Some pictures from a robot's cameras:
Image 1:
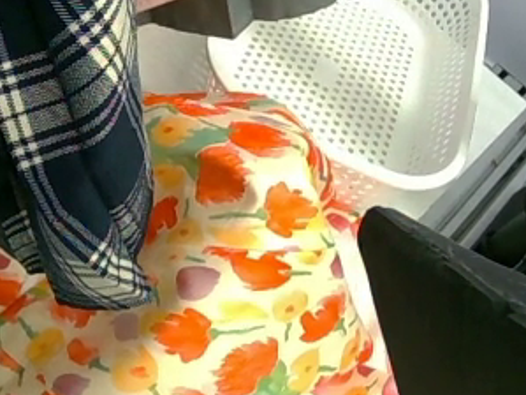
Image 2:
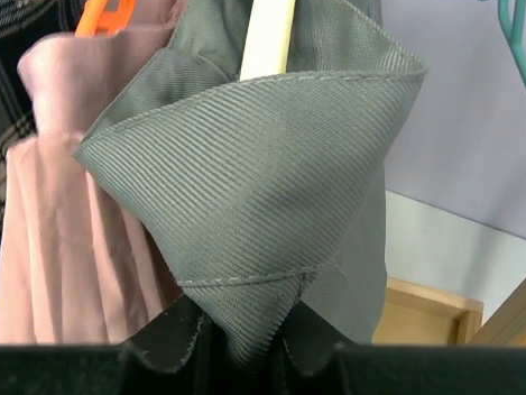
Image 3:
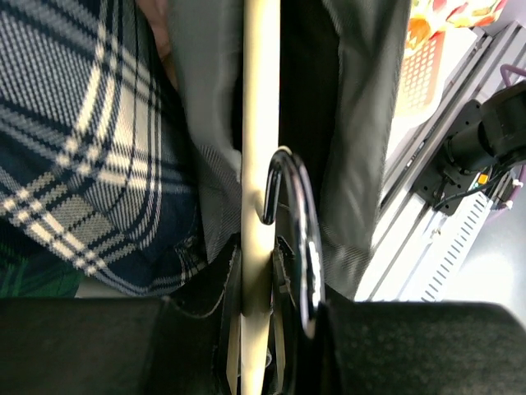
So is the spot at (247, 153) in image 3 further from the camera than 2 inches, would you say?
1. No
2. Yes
2
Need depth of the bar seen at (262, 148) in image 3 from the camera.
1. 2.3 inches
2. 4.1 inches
2
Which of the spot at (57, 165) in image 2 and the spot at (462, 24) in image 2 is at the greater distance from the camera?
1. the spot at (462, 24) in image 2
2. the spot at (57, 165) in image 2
1
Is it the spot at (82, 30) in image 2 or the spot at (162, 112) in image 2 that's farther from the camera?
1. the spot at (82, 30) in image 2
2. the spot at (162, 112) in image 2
1
